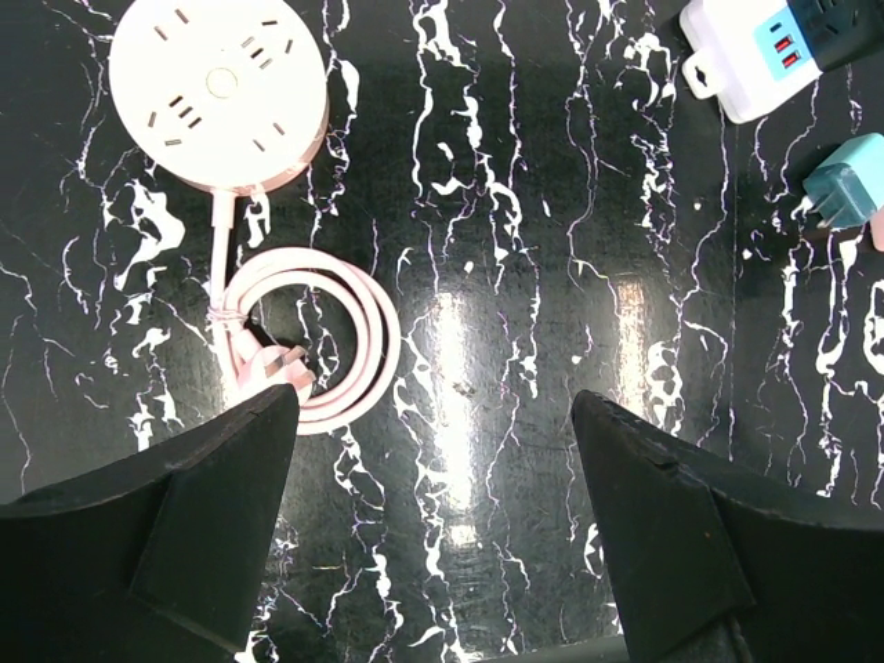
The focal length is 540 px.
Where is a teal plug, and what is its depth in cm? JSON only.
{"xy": [846, 189], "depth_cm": 33.3}
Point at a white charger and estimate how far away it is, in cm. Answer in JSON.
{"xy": [218, 93], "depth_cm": 25.9}
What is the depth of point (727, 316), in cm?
35.6
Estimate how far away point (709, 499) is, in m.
0.08
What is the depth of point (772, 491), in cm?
8.2
